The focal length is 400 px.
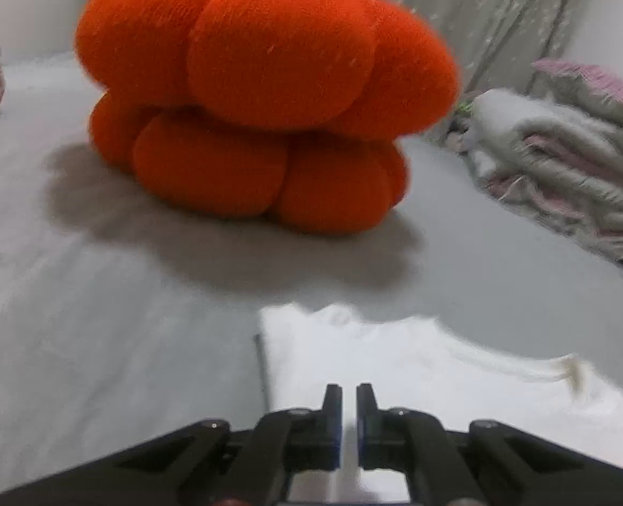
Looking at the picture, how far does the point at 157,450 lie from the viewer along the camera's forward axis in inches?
2.99

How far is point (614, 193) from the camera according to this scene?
0.774m

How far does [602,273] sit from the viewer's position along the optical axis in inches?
26.57

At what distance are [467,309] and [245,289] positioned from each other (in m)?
0.201

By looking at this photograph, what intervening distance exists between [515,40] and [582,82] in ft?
4.409

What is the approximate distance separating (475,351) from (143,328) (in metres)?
0.226

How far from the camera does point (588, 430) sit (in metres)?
0.225

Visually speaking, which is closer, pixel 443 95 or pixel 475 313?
pixel 443 95

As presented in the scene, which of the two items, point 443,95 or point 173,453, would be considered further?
point 443,95

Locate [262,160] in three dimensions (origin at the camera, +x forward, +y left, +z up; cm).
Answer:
(31.5, 3.9, 7.4)

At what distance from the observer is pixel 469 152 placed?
114.3 centimetres

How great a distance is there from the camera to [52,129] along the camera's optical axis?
1.404ft

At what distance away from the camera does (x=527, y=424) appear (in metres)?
0.219

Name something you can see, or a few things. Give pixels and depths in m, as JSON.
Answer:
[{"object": "grey bed", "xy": [57, 322], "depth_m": 0.185}, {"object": "white T-shirt", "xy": [460, 376], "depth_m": 0.245}, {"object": "folded quilt", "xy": [584, 171], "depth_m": 0.788}, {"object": "orange pumpkin plush", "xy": [266, 91], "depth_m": 0.242}]

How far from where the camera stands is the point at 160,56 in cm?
22.7

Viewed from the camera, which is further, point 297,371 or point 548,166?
point 548,166

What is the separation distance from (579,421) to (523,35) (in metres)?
2.417

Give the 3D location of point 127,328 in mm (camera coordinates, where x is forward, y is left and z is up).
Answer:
(200, 100, -38)
